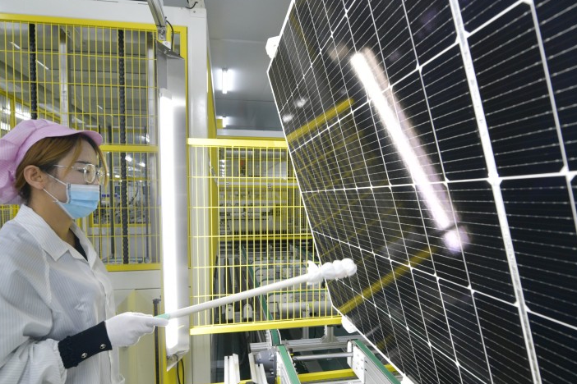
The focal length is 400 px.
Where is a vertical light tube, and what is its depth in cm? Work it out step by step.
Position in the image: (168, 212)
Opposite edges: (163, 89), (171, 347)
Span in the image = √((171 - 163)² + (347 - 89)²) = 258 px
Actual span ≈ 106.3 cm
Distance from the camera = focal length × actual span / span in the image = 400 × 106.3 / 258 = 164.8 cm
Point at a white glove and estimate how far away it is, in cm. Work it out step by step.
Position in the image: (131, 327)
Opposite edges: (107, 334), (167, 320)
Span in the image = √((167 - 107)² + (334 - 320)²) = 62 px
Actual span ≈ 18.5 cm
Distance from the camera = focal length × actual span / span in the image = 400 × 18.5 / 62 = 119.4 cm
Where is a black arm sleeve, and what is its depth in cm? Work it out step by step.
Position in the image: (84, 345)
Opposite edges: (60, 357), (106, 333)
Span in the image = √((106 - 60)² + (357 - 333)²) = 52 px
Actual span ≈ 14.9 cm
Distance from the camera = focal length × actual span / span in the image = 400 × 14.9 / 52 = 114.6 cm
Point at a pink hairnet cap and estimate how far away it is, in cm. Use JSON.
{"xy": [18, 151], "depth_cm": 127.3}
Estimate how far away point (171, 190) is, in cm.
164.2
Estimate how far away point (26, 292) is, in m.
1.150
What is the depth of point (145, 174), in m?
2.175
